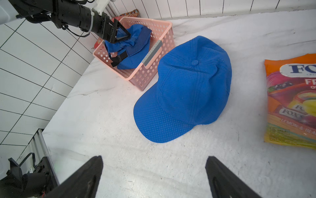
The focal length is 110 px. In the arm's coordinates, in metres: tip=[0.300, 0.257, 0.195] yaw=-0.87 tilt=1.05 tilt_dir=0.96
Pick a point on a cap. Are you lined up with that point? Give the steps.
Cap: pixel (187, 89)
Spot straight below the gripper: (187, 166)
Offset right in the picture ≈ 0.031 m
Offset up in the picture ≈ 0.123 m
Picture right, in the arm's axes = (cos(yaw), sin(yaw)) = (cos(-0.87), sin(-0.87)) = (0.645, -0.764)
Picture up, in the arm's axes = (-sin(yaw), cos(yaw)) = (0.764, 0.645)
Move = offset right × picture right + offset up × picture up = 0.031 × (0.645, -0.764) + 0.123 × (0.764, 0.645) = (0.114, 0.056) m
New position = tip + move = (0.300, 0.257) + (0.114, 0.056) = (0.414, 0.313) m
Distance to move = √(0.114² + 0.056²) = 0.127 m
Lined up (within 0.02 m)? 0.127 ≥ 0.02, so no
